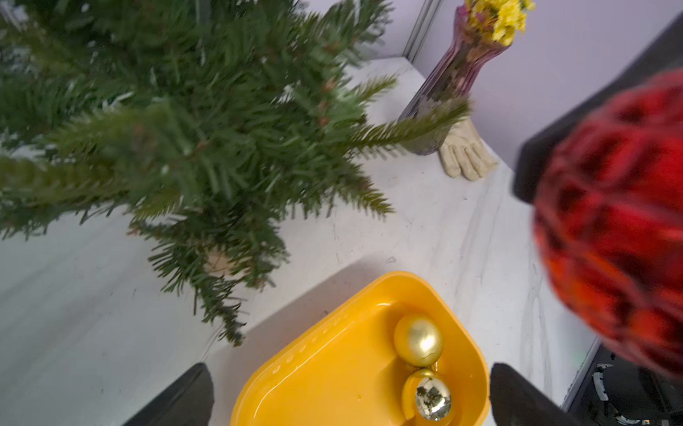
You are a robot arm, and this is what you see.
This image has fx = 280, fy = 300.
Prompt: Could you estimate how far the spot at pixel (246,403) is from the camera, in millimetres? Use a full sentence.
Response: Looking through the camera, the spot at pixel (246,403) is about 242 mm away.

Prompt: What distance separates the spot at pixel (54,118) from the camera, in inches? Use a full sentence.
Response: In this image, the depth of the spot at pixel (54,118) is roughly 6.6 in.

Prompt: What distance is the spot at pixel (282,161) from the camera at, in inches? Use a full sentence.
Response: The camera is separated from the spot at pixel (282,161) by 5.5 in.

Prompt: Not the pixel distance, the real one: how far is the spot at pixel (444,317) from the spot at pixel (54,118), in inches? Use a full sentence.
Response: The real-world distance between the spot at pixel (444,317) and the spot at pixel (54,118) is approximately 14.3 in.

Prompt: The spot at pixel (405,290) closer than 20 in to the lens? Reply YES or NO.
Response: YES

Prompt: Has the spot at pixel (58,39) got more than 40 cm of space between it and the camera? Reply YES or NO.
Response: NO

